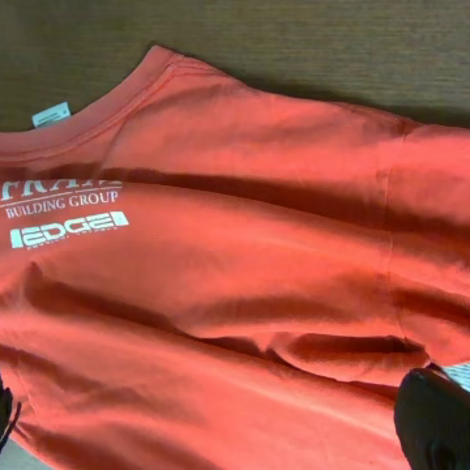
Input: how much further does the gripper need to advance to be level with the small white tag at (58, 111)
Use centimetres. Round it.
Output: 26 cm
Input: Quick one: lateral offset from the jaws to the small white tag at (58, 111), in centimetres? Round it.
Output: left by 11 cm
